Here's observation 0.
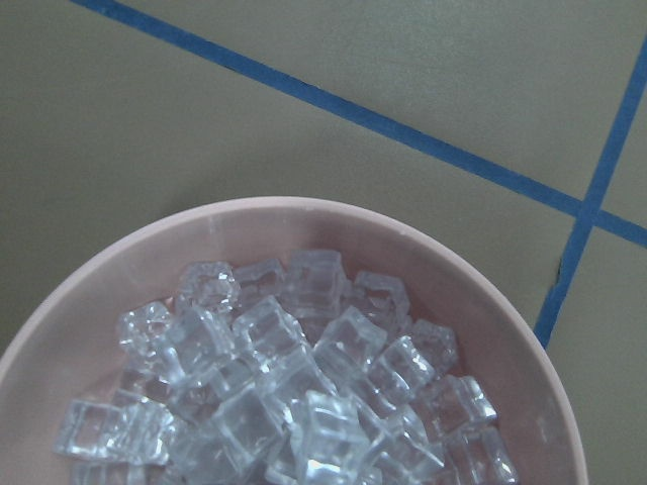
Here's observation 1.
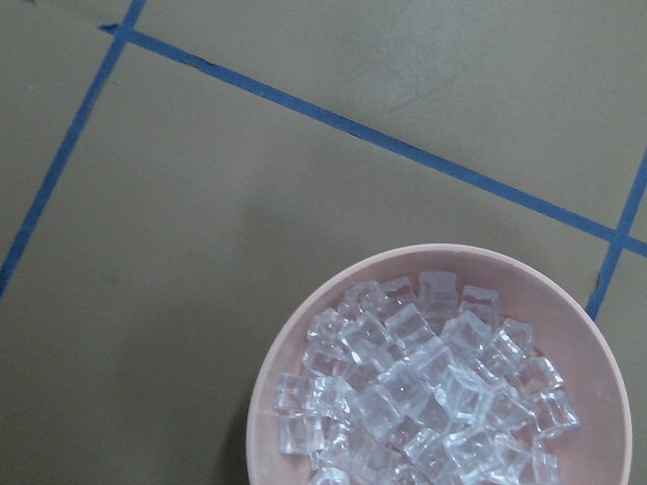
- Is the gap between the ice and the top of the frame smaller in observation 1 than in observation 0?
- No
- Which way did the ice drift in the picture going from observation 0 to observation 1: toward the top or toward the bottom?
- Toward the bottom
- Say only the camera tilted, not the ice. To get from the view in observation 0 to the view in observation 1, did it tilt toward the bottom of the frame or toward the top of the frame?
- Toward the top of the frame
